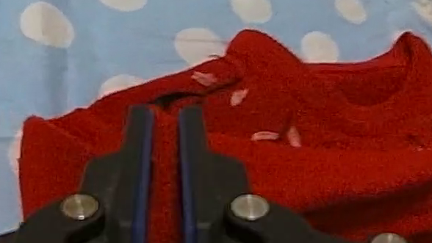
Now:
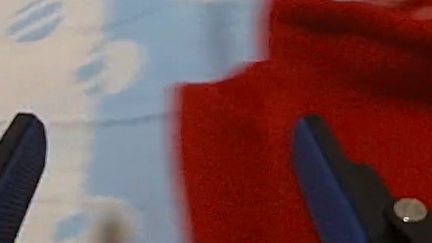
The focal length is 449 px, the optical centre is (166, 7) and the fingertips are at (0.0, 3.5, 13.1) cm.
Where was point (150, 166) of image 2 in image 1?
out of view
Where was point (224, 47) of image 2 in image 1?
[61, 90]
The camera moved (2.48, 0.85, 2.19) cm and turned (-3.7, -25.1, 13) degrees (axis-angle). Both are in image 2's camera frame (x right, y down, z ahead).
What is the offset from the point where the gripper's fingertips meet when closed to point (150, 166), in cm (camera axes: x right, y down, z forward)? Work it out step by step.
Same point in image 1: out of view, so can't triangulate
Depth: about 15.5 cm
Right of the camera: about -0.6 cm
Down from the camera: about 5.8 cm
Offset = (right, down, depth) - fingertips = (-0.6, 5.8, 15.5) - (0.0, 3.5, 13.1) = (-0.6, 2.3, 2.4) cm
Between the fingers? no
